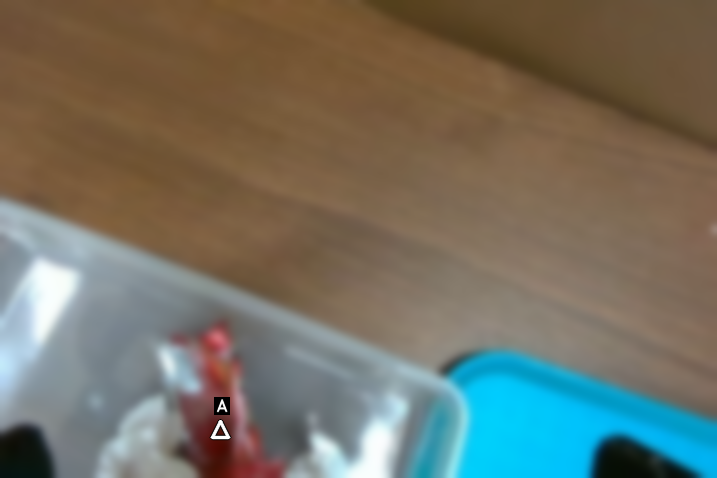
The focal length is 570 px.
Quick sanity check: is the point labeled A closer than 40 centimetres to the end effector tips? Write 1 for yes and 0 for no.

1

